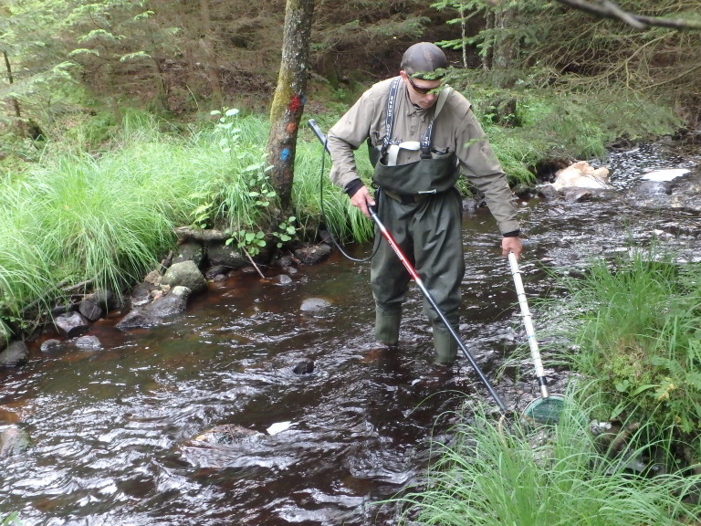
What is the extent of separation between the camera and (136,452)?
3819mm

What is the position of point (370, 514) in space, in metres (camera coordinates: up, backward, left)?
(-1.30, -3.12, -0.10)

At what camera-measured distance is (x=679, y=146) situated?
16.0 feet

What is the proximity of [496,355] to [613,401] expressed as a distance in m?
1.48

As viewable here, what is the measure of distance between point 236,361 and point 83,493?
171 centimetres

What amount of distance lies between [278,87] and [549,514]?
5.79m

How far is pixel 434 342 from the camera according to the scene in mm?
4647

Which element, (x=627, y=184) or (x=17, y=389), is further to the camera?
(x=627, y=184)

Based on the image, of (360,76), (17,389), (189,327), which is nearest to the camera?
(17,389)

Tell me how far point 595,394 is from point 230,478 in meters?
2.10

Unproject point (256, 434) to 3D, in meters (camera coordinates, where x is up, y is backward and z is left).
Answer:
(-1.11, -3.92, 0.61)

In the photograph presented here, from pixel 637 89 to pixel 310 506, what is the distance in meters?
3.02

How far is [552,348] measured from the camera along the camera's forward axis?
411 centimetres

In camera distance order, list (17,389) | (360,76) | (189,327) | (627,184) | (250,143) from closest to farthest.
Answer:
(17,389) → (189,327) → (250,143) → (627,184) → (360,76)

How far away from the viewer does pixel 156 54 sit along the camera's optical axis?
10870mm

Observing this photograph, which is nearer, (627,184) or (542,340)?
(542,340)

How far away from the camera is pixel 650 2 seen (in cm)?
335

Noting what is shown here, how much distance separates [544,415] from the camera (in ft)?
10.9

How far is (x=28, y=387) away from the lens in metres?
4.79

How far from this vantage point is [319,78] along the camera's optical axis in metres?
13.2

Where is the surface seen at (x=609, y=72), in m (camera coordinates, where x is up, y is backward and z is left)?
(1.13, -3.59, -1.54)

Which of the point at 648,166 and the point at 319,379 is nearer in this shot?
the point at 319,379

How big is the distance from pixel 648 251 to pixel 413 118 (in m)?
2.01
